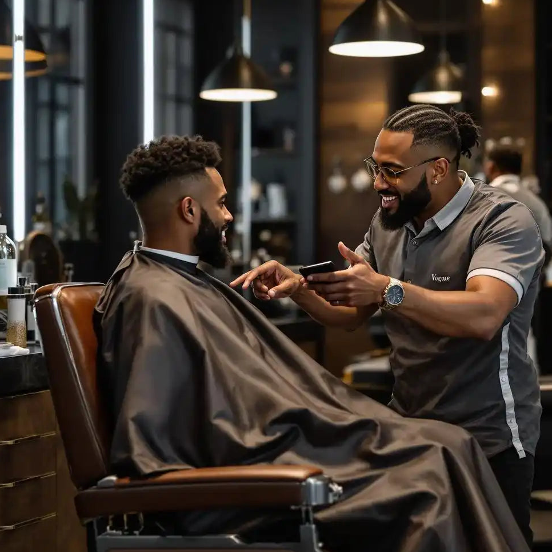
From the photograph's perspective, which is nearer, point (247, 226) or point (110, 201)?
point (110, 201)

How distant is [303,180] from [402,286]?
504 cm

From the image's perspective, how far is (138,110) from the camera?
5858mm

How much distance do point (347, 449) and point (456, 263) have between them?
1.73 feet

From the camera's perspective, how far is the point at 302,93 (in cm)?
705

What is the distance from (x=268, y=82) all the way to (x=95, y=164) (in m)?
1.09

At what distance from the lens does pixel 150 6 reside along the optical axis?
19.8ft

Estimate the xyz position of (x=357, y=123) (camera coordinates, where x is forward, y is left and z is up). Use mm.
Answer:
(7018, -561, 1054)

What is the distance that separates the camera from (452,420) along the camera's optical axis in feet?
7.43

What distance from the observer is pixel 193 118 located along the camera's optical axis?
6695mm

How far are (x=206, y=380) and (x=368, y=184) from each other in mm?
5083

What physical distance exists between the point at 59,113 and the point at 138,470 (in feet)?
12.6

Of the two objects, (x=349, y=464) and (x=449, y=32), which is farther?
(x=449, y=32)

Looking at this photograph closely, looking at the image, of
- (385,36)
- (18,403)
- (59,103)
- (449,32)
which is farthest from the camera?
(449,32)

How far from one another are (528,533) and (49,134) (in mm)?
3715

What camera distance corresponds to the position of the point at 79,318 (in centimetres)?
205

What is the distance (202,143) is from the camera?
2.29 m

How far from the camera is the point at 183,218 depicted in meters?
2.24

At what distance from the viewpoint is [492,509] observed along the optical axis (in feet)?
6.57

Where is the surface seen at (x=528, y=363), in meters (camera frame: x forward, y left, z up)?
(2.30, -0.57, -0.20)

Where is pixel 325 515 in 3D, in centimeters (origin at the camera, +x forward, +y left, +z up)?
(191, -9, -45)

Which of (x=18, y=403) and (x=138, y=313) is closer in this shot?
(x=138, y=313)

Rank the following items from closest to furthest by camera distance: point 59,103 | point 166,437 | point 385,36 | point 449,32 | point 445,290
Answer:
1. point 166,437
2. point 445,290
3. point 385,36
4. point 59,103
5. point 449,32
